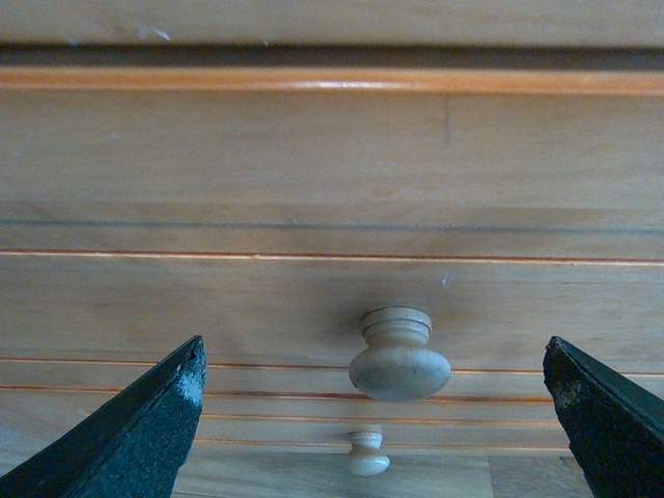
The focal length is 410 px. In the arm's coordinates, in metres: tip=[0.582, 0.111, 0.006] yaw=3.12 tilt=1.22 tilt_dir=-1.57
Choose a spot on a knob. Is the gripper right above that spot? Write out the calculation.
Knob: pixel (398, 356)
Spot straight below the gripper: (365, 346)
Gap right in the image ≈ 0.007 m
Gap up in the image ≈ -0.004 m
Image right, in the arm's axes = (cos(yaw), sin(yaw)) = (cos(3.12), sin(3.12)) = (-1.000, 0.022)
Image up, in the arm's axes = (-sin(yaw), cos(yaw)) = (-0.022, -1.000)
Move = gap right · image right + gap up · image up = 0.007 · (-1.000, 0.022) + (-0.004) · (-0.022, -1.000) = (-0.007, 0.004) m
Goal = tip + move = (0.582, 0.111) + (-0.007, 0.004) = (0.575, 0.115) m
Length of the move = √((-0.007)² + 0.004²) = 0.008 m
Lined up (within 0.02 m)? 0.008 < 0.02, so yes
